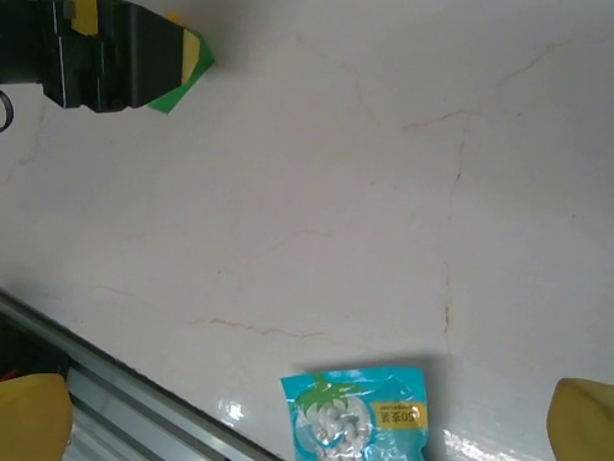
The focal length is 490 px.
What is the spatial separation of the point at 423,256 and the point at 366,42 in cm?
13.8

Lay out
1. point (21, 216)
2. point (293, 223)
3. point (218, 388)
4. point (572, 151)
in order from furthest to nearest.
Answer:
point (21, 216) > point (218, 388) > point (293, 223) > point (572, 151)

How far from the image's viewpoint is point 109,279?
1.396 feet

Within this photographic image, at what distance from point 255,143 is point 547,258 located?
0.203 m

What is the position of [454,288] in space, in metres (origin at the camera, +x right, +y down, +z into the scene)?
(0.078, 0.031, 0.257)

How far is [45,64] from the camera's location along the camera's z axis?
28.2 cm

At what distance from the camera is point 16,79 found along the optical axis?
0.918ft

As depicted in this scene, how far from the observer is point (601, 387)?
0.282 feet

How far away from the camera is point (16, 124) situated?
1.810 feet

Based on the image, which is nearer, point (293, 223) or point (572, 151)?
point (572, 151)

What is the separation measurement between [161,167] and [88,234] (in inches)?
4.45

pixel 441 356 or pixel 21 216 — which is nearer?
pixel 441 356

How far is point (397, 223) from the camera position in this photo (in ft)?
0.914

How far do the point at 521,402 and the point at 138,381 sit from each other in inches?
11.64

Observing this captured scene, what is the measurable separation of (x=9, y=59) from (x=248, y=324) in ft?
0.705

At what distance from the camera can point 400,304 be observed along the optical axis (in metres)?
0.273

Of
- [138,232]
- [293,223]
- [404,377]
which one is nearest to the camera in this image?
[404,377]

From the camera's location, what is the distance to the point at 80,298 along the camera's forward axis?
17.61 inches

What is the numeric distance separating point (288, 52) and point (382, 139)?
10.1 cm

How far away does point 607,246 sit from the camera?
0.220m

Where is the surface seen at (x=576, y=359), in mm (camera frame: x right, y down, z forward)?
(124, 59, 223)

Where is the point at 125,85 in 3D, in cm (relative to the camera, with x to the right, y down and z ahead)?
(-11.0, -8.8, 29.1)

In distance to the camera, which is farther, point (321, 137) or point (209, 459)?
point (209, 459)
